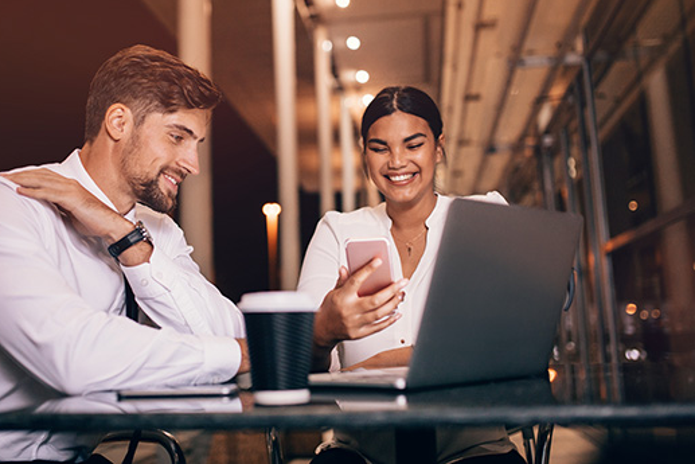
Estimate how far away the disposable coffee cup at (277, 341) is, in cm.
86.5
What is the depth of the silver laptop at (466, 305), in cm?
100.7
